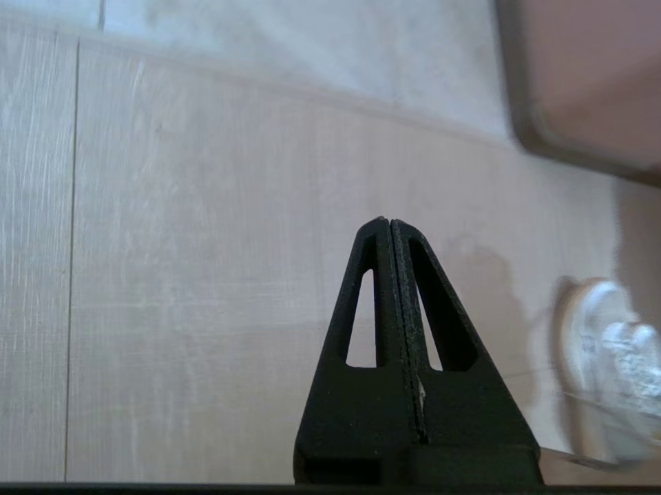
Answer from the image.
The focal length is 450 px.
Between the surface at (x=286, y=446) and the surface at (x=604, y=345), what's closest to the camera? Tell me briefly. Going with the surface at (x=286, y=446).
Which of the surface at (x=291, y=409) and the surface at (x=528, y=23) is at the front, depth-wise? Answer in a sentence. It's the surface at (x=291, y=409).
Measure the surface at (x=291, y=409) to the surface at (x=604, y=345), straight line. Tell me briefly. Best guess: 37.6 cm.
what's the real distance the surface at (x=528, y=23) to the surface at (x=286, y=446)
Tell me briefly. About 56.8 cm apart.
